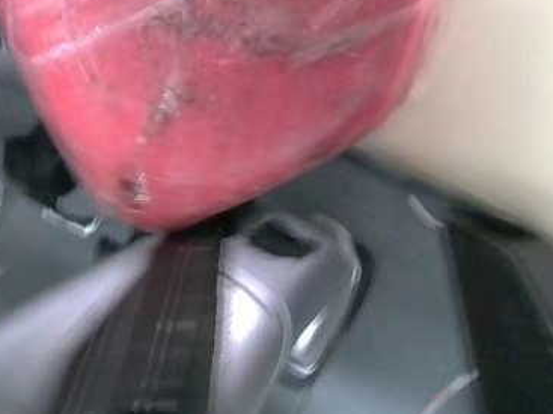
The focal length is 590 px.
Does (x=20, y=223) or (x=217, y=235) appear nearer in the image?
(x=217, y=235)

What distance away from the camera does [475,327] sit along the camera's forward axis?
0.07 metres

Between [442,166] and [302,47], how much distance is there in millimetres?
25

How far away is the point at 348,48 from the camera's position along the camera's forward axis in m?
0.07

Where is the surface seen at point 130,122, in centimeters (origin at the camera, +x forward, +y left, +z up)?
(7.4, 1.9, 1.1)

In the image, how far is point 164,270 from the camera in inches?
2.99

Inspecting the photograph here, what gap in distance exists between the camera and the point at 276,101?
6.9cm

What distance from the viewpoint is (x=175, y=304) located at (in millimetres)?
70

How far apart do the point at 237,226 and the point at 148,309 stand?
19 millimetres

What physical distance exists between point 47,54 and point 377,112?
0.04 metres

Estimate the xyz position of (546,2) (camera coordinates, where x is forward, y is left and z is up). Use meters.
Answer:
(0.070, -0.033, 0.025)

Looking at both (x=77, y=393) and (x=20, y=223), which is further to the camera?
(x=20, y=223)

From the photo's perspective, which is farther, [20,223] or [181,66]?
[20,223]

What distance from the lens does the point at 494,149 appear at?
7.6cm

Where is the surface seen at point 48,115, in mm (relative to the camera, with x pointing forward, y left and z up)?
(80, 31, 13)

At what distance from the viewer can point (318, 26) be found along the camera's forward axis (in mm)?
65

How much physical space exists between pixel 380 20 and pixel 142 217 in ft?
0.13

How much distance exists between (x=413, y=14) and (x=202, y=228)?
0.128 feet

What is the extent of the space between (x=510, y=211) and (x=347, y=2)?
0.03 metres

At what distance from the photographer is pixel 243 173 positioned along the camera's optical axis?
7.2 centimetres

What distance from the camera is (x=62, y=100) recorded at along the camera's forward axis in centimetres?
7.7
